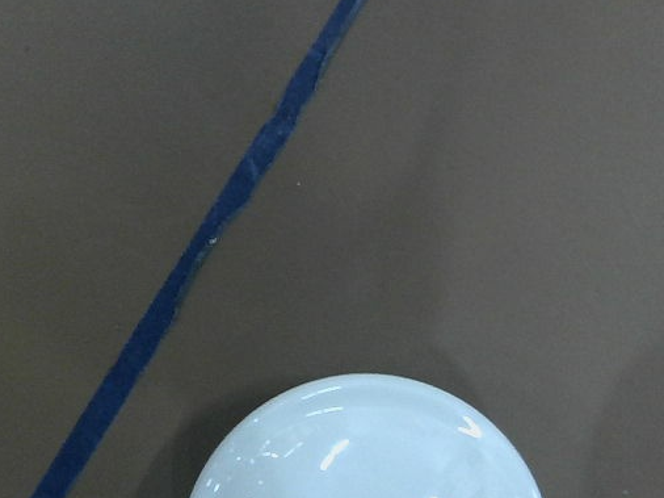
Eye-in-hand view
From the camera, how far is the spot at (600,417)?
About 0.197 m.
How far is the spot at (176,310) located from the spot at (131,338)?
About 0.017 m.
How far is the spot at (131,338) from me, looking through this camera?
About 0.199 m.
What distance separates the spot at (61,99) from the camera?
About 0.205 m.
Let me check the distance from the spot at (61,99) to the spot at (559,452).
About 0.202 m.
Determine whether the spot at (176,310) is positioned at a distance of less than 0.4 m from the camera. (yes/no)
Yes.
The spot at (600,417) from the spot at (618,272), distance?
About 0.047 m.
